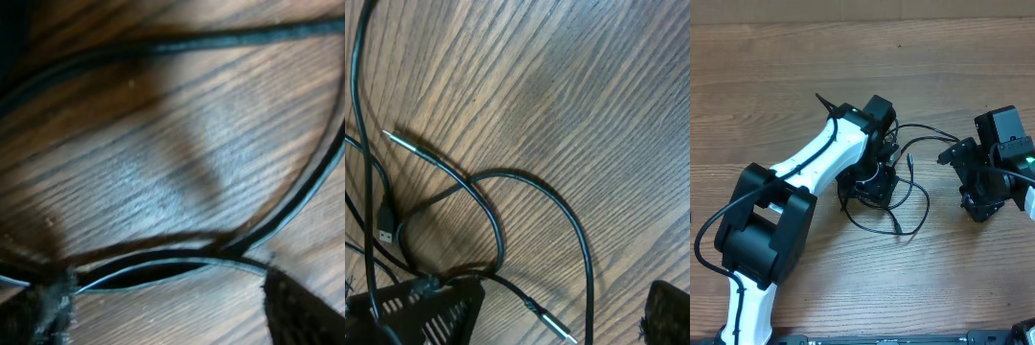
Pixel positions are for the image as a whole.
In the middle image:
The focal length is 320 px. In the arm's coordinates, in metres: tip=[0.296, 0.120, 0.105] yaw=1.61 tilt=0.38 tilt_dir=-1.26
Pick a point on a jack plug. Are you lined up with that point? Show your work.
Jack plug: pixel (546, 320)
Spot straight below the gripper: (570, 144)
Offset right in the picture ≈ -0.002 m
Offset up in the picture ≈ -0.161 m
Picture right, in the arm's axes = (cos(yaw), sin(yaw)) = (cos(1.61), sin(1.61)) = (-0.039, 0.999)
Picture up, in the arm's axes = (-sin(yaw), cos(yaw)) = (-0.999, -0.039)
Move = offset right · picture right + offset up · picture up = -0.002 · (-0.039, 0.999) + (-0.161) · (-0.999, -0.039) = (0.161, 0.004) m
New position = tip + move = (0.296, 0.120) + (0.161, 0.004) = (0.457, 0.124) m
Length of the move = √(0.161² + 0.004²) = 0.161 m
Lined up (within 0.02 m)? 0.161 ≥ 0.02, so no
